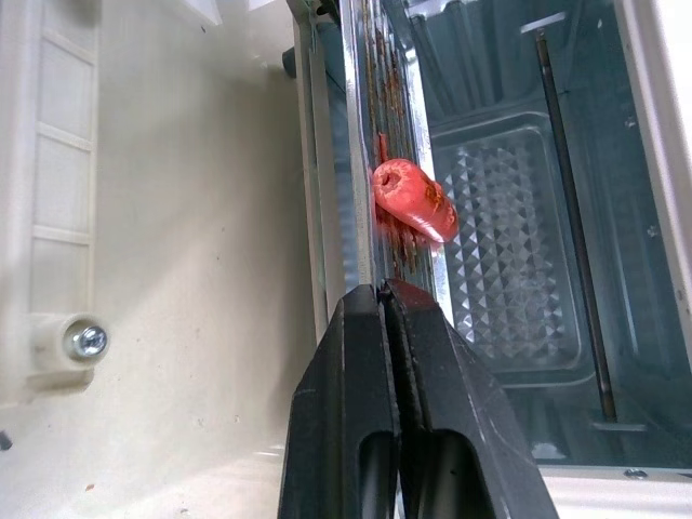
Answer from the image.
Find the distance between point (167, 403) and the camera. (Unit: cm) 17.2 centimeters
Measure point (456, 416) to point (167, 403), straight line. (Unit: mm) 148 millimeters
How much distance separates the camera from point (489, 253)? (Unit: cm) 40.6 centimeters
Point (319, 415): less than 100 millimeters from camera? Yes
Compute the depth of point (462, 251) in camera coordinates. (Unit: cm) 41.0 centimeters
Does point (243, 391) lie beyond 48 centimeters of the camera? No
